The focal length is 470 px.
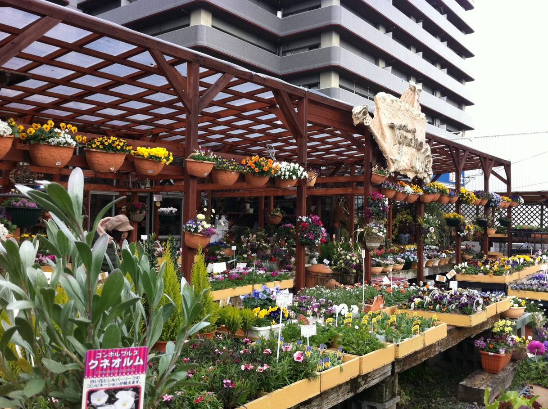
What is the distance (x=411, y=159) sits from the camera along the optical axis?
931 cm

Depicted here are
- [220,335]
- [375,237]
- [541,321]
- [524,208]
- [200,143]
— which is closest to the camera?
[220,335]

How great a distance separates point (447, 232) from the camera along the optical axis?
12485 mm

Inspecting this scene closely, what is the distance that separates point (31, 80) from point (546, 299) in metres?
8.52

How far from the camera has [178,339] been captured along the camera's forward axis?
5.79 feet

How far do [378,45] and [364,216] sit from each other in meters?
20.3

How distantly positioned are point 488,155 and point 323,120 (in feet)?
25.6

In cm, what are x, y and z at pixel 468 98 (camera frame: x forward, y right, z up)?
(3658, 1514, 826)

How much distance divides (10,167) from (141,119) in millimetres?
2492

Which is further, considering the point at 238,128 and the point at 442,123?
the point at 442,123

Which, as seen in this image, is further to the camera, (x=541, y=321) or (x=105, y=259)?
(x=541, y=321)

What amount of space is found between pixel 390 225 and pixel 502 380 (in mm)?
8779

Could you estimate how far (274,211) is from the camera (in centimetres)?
1142

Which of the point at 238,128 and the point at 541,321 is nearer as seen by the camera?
the point at 541,321

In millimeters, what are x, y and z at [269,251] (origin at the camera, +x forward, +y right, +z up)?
(10157, -88, -1011)

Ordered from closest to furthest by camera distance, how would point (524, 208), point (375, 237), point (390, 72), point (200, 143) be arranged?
point (375, 237) → point (200, 143) → point (524, 208) → point (390, 72)

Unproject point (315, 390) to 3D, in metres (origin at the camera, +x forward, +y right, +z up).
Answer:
(3.04, 0.27, -1.20)

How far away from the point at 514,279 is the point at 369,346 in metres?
6.60

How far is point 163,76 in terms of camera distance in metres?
5.84

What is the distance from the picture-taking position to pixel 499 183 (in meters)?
22.6

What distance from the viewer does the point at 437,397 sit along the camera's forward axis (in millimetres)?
5343

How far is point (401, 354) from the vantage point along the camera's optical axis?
397 cm

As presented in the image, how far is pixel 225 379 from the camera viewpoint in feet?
8.57
